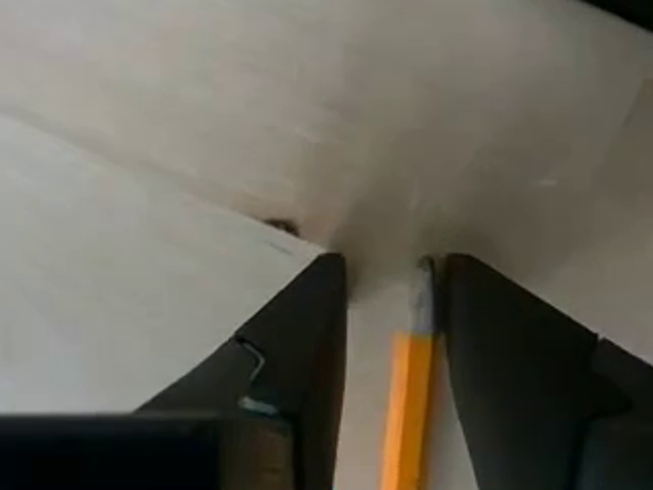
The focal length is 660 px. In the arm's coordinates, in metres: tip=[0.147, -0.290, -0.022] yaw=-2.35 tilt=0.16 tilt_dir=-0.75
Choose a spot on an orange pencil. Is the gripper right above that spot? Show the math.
Orange pencil: pixel (413, 344)
Spot straight below the gripper: (408, 287)
Gap right in the image ≈ 0.001 m
Gap up in the image ≈ -0.009 m
Image right, in the arm's axes = (cos(yaw), sin(yaw)) = (cos(-2.35), sin(-2.35)) = (-0.703, -0.711)
Image up, in the arm's axes = (-sin(yaw), cos(yaw)) = (0.711, -0.703)
Move = gap right × image right + gap up × image up = 0.001 × (-0.703, -0.711) + (-0.009) × (0.711, -0.703) = (-0.007, 0.006) m
Target = tip + move = (0.147, -0.290) + (-0.007, 0.006) = (0.140, -0.284) m
Length of the move = √((-0.007)² + 0.006²) = 0.009 m
Lined up (within 0.02 m)? 0.009 < 0.02, so yes
